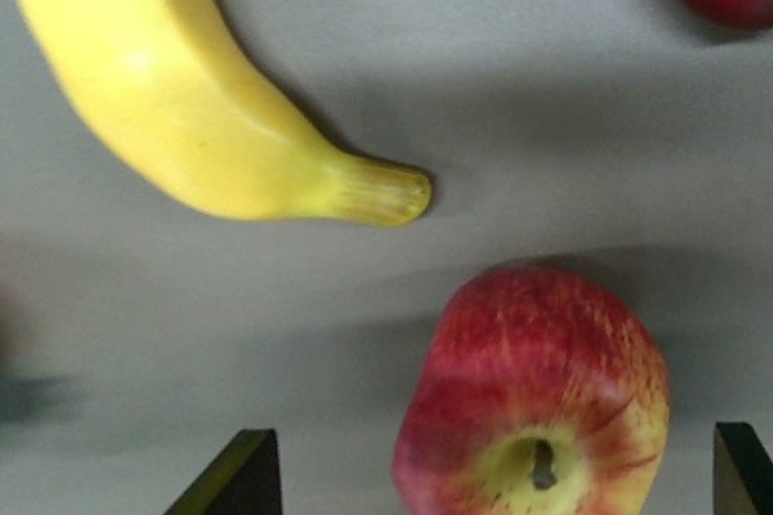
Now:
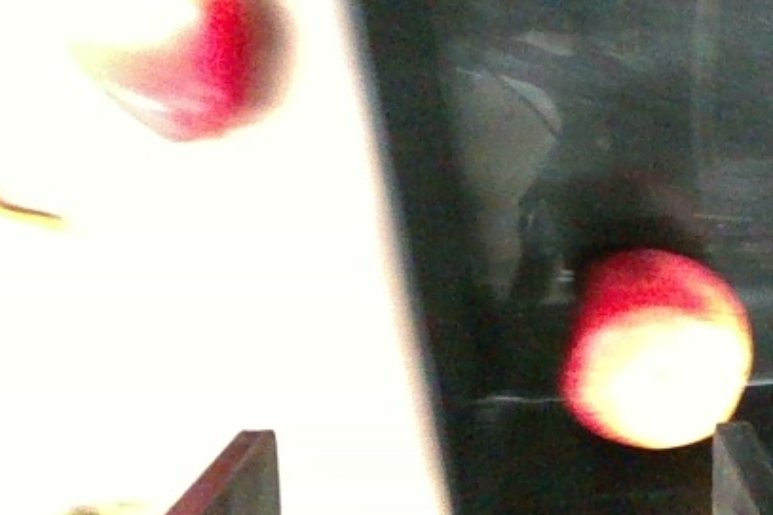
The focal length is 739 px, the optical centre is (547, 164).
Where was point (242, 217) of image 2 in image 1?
[682, 174]
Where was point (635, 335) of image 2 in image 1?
out of view
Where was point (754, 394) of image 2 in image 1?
out of view
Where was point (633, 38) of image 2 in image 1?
out of view
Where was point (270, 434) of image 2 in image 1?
on the gripper
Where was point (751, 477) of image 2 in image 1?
on the gripper
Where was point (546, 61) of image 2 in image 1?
out of view
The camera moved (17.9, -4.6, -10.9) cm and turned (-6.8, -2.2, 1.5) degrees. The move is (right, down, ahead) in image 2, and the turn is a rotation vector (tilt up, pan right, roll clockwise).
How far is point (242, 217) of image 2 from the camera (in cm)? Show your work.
Match in image 1: (682, 174)
Lens distortion: small
Without the rotation = (682, 174) rotated by (6.8, 2.2, -1.5) degrees = (712, 82)
Disparity in x = 712 - 242 = 470 px
Pixels from centre = 712 - 547 = 165 px
Depth = (focal length * move right - pixels from centre * move ahead) / disparity = (739 * 17.9 - 165 * (-10.9)) / 470 = (13228.1 - (-1798.5)) / 470 = 15026.6 / 470 = 32.0 cm
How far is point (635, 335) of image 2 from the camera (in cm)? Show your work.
Match in image 1: out of view, so can't triangulate
Depth ≈ 27.1 cm
